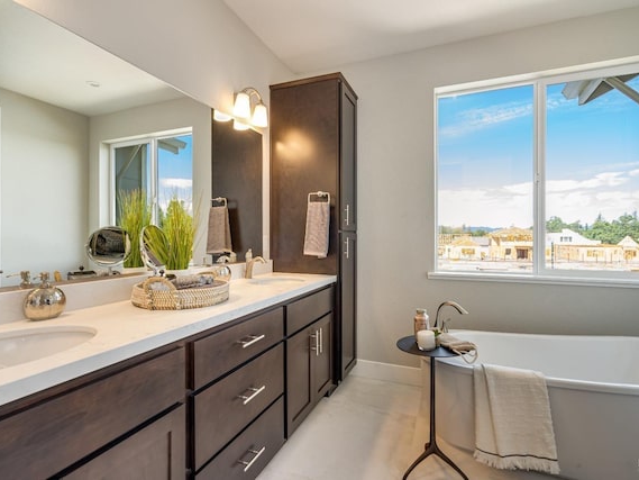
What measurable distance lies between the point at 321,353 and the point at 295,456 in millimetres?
598

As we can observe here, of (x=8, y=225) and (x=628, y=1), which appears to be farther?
(x=628, y=1)

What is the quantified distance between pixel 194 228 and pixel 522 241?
235cm

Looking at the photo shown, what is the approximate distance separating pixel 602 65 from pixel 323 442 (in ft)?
10.1

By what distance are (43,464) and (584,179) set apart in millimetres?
3124

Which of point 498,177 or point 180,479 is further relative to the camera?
point 498,177

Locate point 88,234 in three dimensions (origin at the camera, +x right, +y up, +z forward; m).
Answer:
(-0.95, 0.02, 1.33)

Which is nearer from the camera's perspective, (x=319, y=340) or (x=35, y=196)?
(x=35, y=196)

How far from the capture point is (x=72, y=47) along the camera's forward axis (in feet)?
4.14

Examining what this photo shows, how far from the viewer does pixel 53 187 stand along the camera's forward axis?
4.00 ft

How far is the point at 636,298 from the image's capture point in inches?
84.8

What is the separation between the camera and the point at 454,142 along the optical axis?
2685 millimetres

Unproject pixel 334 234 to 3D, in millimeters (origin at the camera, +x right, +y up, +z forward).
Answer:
(109, 42, 2422)

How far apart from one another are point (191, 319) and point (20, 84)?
1.00 metres

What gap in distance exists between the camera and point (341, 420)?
2.06 m

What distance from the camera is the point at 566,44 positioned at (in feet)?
7.52

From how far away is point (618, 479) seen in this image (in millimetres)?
1401

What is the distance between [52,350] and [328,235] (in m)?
1.69

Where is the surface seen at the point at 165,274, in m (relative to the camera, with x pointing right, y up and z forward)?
(-0.70, -0.16, 1.47)

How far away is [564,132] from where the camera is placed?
240 centimetres

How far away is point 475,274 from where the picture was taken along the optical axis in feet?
8.22
